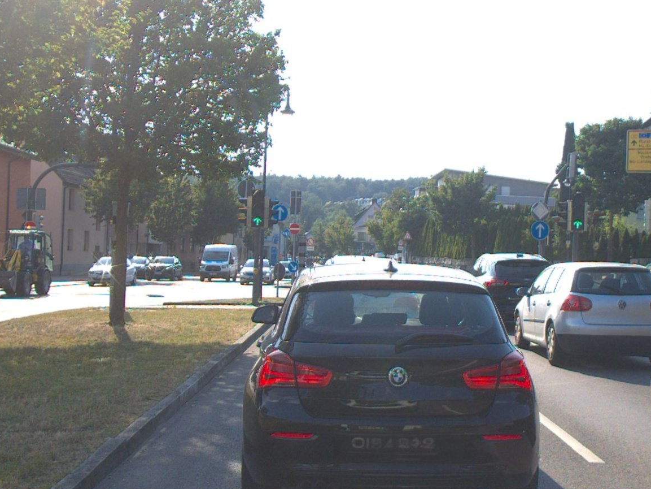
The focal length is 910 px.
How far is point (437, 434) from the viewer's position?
4.77 meters

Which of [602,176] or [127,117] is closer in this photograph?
[127,117]

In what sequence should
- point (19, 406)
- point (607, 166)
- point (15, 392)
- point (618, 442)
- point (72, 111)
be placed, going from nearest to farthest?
point (618, 442), point (19, 406), point (15, 392), point (72, 111), point (607, 166)

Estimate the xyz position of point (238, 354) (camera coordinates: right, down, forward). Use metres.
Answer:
(-1.32, 1.59, 13.91)

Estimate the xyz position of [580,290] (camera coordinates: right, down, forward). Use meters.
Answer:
(3.60, 0.62, 12.76)

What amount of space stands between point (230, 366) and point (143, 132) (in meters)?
4.72

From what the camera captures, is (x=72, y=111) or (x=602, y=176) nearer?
(x=72, y=111)

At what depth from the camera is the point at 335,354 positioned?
4861 millimetres

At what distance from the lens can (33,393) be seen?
9.29 metres

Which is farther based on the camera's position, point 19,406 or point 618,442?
point 19,406

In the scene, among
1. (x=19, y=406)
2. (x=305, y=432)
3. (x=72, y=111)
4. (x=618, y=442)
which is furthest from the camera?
(x=72, y=111)

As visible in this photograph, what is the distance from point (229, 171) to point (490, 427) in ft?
43.6

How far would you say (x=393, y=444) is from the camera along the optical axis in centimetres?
468

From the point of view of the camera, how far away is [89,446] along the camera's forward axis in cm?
669

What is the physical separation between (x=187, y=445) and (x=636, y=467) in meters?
3.47

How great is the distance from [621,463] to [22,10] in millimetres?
5518

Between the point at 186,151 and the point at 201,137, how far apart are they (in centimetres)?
228

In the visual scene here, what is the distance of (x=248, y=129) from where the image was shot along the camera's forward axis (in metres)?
17.0

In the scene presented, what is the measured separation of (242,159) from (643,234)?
1763 inches

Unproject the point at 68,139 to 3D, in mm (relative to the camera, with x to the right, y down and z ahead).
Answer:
(-4432, -1718, 15866)

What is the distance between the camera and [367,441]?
15.5 ft

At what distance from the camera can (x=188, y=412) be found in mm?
8920

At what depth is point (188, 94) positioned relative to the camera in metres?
16.6
